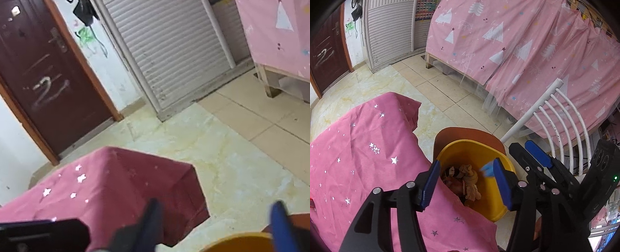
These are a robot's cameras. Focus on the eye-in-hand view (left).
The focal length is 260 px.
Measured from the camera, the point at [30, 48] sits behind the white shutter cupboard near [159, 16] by 45 centimetres.
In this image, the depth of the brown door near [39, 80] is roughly 241 centimetres.
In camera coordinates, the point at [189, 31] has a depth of 193 centimetres.
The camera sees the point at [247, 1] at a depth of 131 centimetres.
